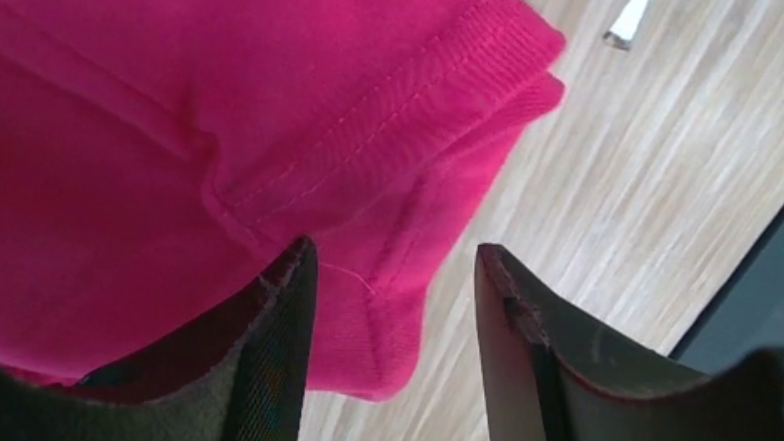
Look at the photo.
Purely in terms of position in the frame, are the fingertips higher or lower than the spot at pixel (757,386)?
higher
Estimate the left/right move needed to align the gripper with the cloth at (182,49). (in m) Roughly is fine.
left: 0.04
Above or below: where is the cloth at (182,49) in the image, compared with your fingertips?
above
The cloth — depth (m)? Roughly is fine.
0.12
